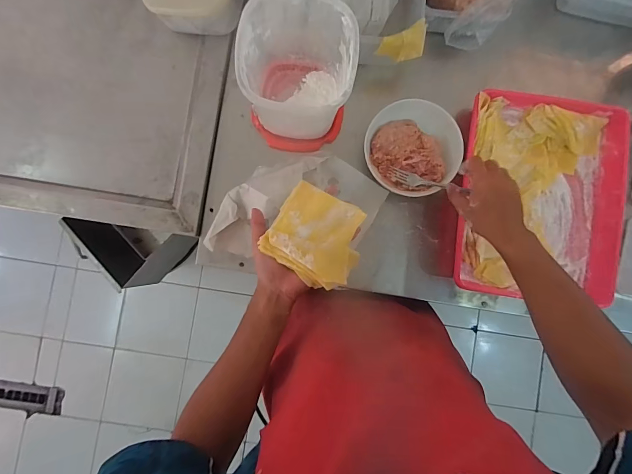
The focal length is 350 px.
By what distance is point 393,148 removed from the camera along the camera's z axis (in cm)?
62.2

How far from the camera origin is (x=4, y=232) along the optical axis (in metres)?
1.458

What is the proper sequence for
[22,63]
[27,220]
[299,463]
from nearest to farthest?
[299,463]
[22,63]
[27,220]

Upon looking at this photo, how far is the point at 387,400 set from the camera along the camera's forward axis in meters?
0.309

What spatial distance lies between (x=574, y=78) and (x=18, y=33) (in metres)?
1.035

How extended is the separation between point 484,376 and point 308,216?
1.500m

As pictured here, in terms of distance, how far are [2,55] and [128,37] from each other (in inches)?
8.63

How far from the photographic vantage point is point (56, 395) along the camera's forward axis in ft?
4.712

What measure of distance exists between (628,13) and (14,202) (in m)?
1.159

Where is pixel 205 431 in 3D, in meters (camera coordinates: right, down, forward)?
(-0.131, 0.229, 0.412)

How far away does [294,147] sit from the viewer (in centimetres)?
65.1

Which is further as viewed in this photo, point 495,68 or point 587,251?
point 495,68

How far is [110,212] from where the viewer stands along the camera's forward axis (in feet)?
2.051

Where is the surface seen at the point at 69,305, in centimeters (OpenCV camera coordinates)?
(-101.7, 28.3, 144.4)

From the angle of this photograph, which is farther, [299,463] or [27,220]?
[27,220]

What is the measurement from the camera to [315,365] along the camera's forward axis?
0.393 meters

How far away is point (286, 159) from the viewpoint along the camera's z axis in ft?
2.120

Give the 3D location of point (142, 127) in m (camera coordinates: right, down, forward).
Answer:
(-0.329, -0.209, 0.665)

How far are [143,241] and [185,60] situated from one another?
76.2 cm

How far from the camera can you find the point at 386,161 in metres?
0.628

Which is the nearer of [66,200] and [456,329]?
[66,200]

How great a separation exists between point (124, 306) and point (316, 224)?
1.226 meters

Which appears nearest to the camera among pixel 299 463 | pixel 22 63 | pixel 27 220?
pixel 299 463
